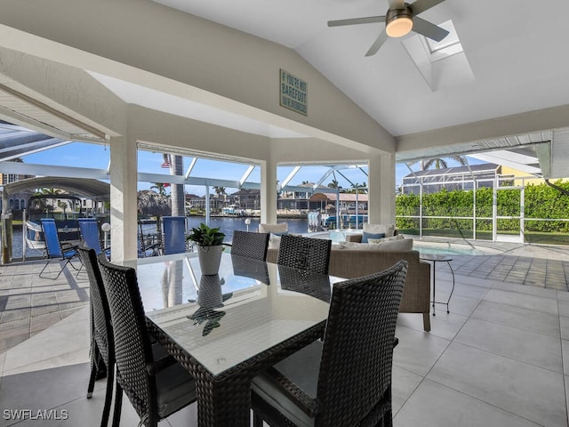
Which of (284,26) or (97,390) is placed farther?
(284,26)

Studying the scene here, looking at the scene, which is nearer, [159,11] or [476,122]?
[159,11]

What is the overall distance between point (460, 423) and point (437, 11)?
3436 mm

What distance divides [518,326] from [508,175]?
768 centimetres

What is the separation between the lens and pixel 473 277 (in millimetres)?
4461

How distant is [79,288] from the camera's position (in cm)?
380

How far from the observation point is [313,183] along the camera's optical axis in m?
8.23

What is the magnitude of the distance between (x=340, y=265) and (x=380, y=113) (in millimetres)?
3040

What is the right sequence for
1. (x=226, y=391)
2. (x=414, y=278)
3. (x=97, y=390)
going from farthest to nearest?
1. (x=414, y=278)
2. (x=97, y=390)
3. (x=226, y=391)

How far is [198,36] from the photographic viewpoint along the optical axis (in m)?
2.42

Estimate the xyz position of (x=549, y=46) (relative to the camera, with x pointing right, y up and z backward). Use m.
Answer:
(2.83, 1.78, -2.86)

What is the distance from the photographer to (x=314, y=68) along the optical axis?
3.64 m

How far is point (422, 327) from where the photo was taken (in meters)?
2.67

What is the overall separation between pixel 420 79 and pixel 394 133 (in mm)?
1646

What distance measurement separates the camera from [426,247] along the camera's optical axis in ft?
24.6

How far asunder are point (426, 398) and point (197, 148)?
4467mm

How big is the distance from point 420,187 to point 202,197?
7581mm

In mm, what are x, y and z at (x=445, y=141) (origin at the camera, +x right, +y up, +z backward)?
(2838, 1259, -4711)

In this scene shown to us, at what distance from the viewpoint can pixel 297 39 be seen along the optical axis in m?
3.09

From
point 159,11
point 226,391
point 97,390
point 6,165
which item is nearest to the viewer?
point 226,391

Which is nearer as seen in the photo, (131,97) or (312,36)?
(312,36)

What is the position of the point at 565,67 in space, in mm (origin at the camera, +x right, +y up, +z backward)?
(3205, 1666, -3051)

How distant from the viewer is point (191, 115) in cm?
447
